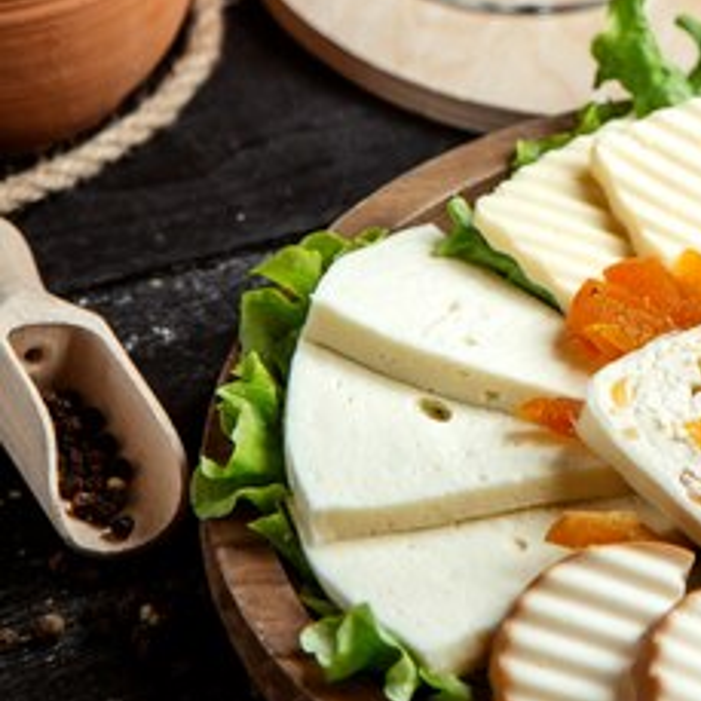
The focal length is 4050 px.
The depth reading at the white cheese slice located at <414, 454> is 86.4 centimeters.
